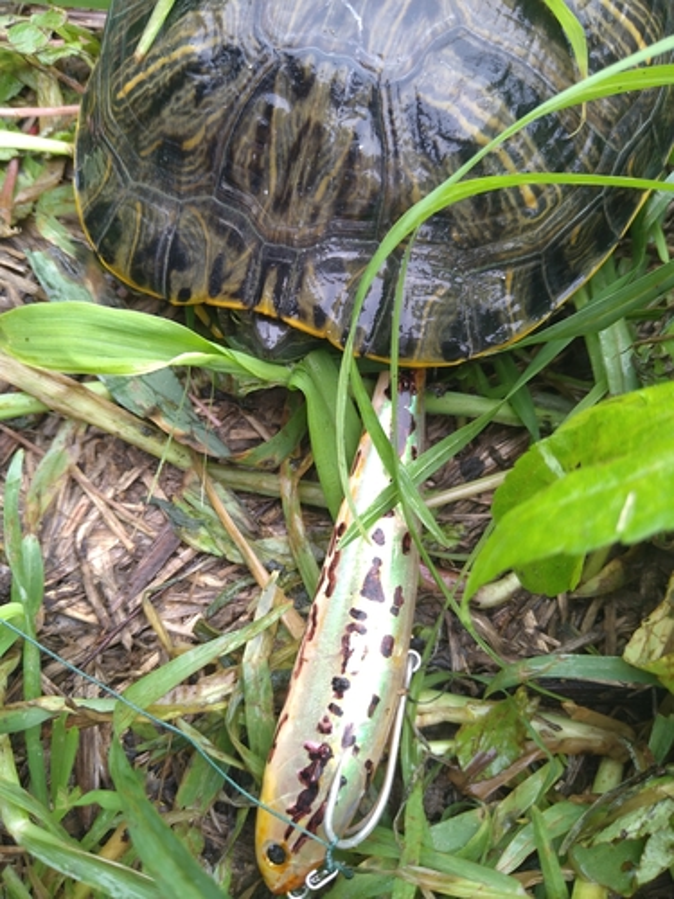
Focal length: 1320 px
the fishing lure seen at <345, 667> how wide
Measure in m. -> 0.026 m
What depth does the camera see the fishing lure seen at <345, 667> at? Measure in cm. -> 30.9 cm
